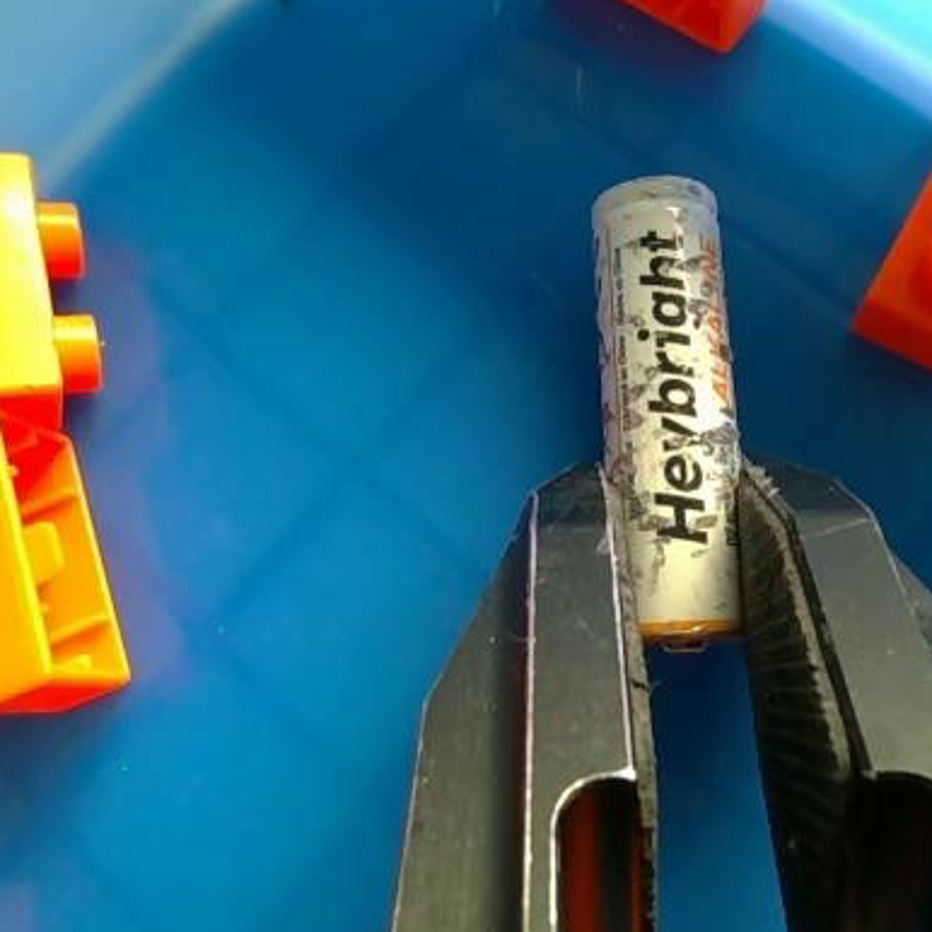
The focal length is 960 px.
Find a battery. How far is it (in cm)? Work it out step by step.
Position in the image: (665, 356)
Endpoints: (604, 413), (734, 407)
Apparent span = sqrt((734 - 604)^2 + (413 - 407)^2) = 130 px
Real span ≈ 1.4 cm
Distance = focal length * real span / apparent span = 960 * 1.4 / 130 = 10.3 cm
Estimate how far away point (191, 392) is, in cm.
12.7
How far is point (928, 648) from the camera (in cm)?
6.7
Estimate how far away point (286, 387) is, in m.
0.126
